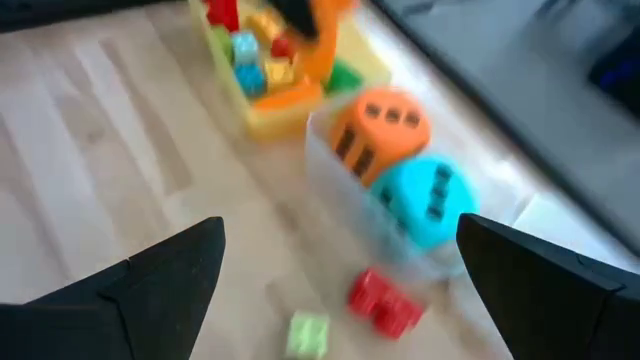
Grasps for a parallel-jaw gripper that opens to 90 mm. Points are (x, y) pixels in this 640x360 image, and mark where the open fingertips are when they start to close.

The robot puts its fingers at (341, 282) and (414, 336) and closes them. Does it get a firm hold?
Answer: Yes

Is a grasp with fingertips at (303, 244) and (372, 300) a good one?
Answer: No

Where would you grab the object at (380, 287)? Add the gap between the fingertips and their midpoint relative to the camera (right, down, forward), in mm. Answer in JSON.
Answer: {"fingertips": [[342, 277], [414, 337]], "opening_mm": 87, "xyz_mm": [56, 124, 312]}

